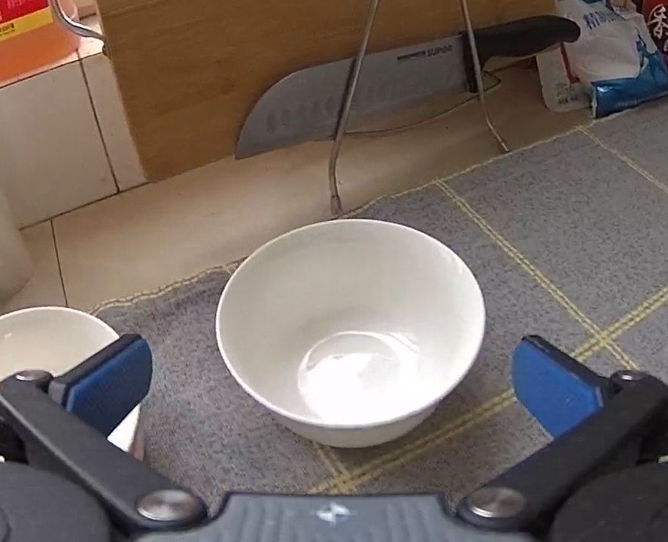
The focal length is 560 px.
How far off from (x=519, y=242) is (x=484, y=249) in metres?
0.02

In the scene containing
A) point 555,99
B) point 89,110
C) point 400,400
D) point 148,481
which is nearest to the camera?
point 148,481

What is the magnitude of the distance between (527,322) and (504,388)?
0.04 metres

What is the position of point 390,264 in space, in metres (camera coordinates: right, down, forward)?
(0.027, -0.003, 0.269)

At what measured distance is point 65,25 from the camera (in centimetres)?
25.2

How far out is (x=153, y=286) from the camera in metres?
0.32

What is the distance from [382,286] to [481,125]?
0.22 m

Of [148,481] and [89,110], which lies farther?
[89,110]

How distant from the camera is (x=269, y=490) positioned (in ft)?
0.75

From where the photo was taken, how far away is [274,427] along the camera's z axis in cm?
25.3

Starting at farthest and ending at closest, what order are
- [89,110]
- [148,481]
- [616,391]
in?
[89,110] → [616,391] → [148,481]

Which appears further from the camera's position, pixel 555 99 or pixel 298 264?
pixel 555 99

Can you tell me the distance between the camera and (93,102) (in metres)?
0.34

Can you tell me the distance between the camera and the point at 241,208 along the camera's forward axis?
369 millimetres

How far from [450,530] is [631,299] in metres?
0.28

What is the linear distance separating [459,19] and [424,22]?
3.2 cm

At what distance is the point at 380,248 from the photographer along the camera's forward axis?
269 millimetres

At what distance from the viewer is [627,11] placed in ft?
1.44

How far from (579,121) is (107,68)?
0.37 metres

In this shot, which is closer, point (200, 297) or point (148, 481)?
point (148, 481)

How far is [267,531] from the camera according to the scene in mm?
59

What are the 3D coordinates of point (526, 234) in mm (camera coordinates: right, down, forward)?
(120, -21, 335)

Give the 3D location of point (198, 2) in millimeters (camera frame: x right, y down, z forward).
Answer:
(-75, -146, 277)
